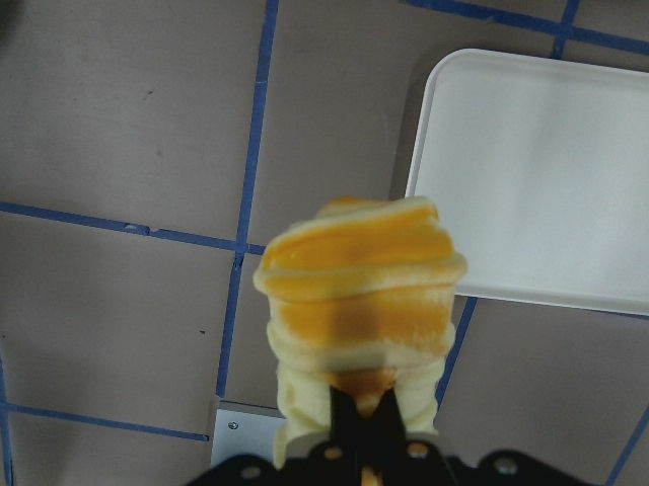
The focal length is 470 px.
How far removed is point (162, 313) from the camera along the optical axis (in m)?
0.484

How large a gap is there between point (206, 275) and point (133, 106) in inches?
6.66

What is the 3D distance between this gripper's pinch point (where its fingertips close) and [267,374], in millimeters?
369

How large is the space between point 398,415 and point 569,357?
44.3cm

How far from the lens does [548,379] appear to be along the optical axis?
511 millimetres

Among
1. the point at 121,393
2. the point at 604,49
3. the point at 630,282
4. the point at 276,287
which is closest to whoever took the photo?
the point at 276,287

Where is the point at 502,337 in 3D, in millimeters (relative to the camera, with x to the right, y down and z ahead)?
(183, 99, 492)

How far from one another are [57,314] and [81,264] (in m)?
0.067

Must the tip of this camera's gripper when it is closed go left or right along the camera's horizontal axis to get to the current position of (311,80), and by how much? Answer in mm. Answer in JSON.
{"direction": "left", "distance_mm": 24}

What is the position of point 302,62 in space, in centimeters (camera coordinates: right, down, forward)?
(-2.0, -15.1, 39.3)

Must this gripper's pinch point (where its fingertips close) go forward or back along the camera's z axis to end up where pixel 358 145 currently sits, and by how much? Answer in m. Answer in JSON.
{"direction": "forward", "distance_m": 0.259}

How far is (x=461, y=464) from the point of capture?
0.378ft

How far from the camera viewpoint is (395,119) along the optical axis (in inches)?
16.15

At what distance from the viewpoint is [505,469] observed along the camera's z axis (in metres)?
0.103

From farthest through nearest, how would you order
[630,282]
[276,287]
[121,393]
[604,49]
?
[121,393] → [630,282] → [604,49] → [276,287]

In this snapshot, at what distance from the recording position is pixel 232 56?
392mm

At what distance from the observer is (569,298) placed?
471mm

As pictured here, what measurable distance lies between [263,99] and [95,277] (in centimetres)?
24.4

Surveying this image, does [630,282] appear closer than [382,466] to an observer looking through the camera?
No

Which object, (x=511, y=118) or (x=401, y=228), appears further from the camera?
(x=511, y=118)

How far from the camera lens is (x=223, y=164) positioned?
0.426 meters

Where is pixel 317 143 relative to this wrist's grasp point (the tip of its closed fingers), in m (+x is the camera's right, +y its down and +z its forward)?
(-0.019, -0.146, 0.258)

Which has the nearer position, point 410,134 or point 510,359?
point 410,134

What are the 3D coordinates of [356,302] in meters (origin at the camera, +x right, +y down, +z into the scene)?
(0.009, 0.017, 0.136)

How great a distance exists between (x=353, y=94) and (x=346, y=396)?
0.310 metres

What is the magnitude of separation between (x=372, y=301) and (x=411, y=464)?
0.146 feet

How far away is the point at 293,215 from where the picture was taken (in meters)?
0.443
